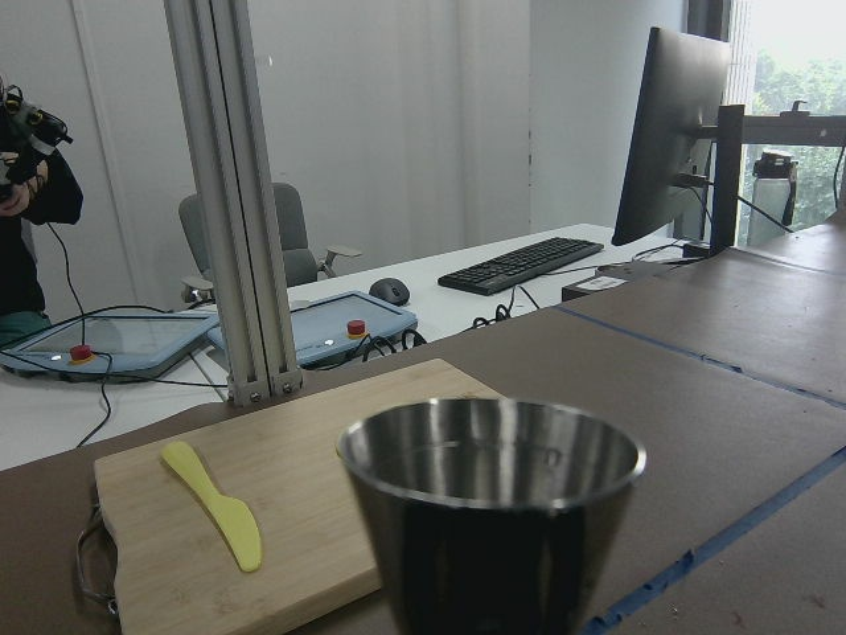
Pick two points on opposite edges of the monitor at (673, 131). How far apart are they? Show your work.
Physical size ≈ 31.0 cm
Edges: (656, 229), (691, 36)
Size in the image = √((691 − 656)² + (229 − 36)²) = 196 px
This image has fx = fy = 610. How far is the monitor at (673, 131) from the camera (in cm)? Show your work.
Distance from the camera = focal length × physical size / size in the image = 610 × 31.0 / 196 = 96.5 cm
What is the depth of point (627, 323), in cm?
75.3
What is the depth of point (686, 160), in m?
1.118
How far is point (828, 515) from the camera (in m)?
0.406
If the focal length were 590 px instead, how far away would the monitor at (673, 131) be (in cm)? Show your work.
Distance from the camera = focal length × physical size / size in the image = 590 × 31.0 / 196 = 93.3 cm
